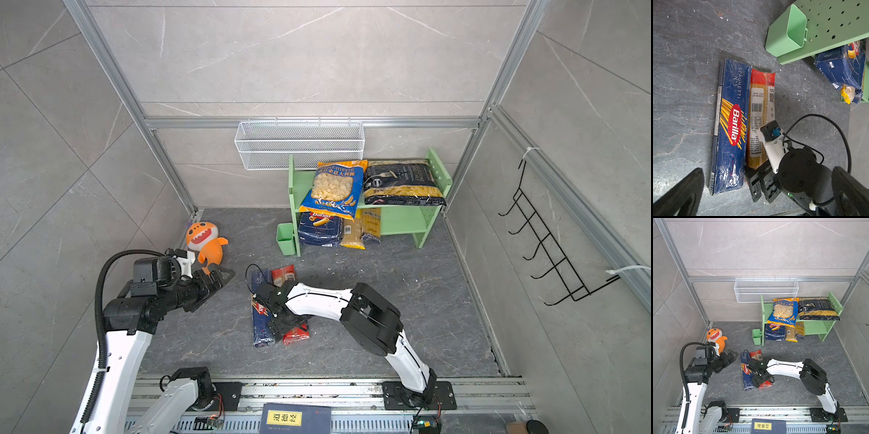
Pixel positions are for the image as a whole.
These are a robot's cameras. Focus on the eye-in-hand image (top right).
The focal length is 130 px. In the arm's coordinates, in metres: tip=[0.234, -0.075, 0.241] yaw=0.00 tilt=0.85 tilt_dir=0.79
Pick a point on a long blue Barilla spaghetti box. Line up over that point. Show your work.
Long blue Barilla spaghetti box: at (730, 127)
Going straight down, the gripper lands at: (696, 136)
Offset right in the picture ~ 0.056 m
Offset up in the picture ~ 0.017 m
Picture right, in the arm's axes = (cos(yaw), sin(yaw)) = (cos(0.00), sin(0.00)) = (1.000, 0.000)
Picture up, in the arm's axes = (-sin(yaw), cos(yaw)) = (0.000, 1.000)
Move = offset right * picture right + offset up * picture up = 0.056 * (1.000, 0.000) + 0.017 * (0.000, 1.000) = (0.056, 0.017) m
Target = tip + move = (0.234, -0.075) + (0.056, 0.017) = (0.290, -0.058) m
Length of the move = sqrt(0.056**2 + 0.017**2) = 0.059 m
Lined up already (within 0.02 m)? 0.059 >= 0.02, so no
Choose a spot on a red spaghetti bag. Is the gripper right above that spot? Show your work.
Red spaghetti bag: at (762, 103)
Going straight down, the gripper lands at: (696, 136)
Offset right in the picture ~ 0.143 m
Offset up in the picture ~ 0.071 m
Picture right, in the arm's axes = (cos(yaw), sin(yaw)) = (cos(0.00), sin(0.00)) = (1.000, 0.000)
Picture up, in the arm's axes = (-sin(yaw), cos(yaw)) = (0.000, 1.000)
Move = offset right * picture right + offset up * picture up = 0.143 * (1.000, 0.000) + 0.071 * (0.000, 1.000) = (0.143, 0.071) m
Target = tip + move = (0.234, -0.075) + (0.143, 0.071) = (0.377, -0.004) m
Length of the move = sqrt(0.143**2 + 0.071**2) = 0.160 m
Lined up (within 0.02 m)? 0.160 >= 0.02, so no
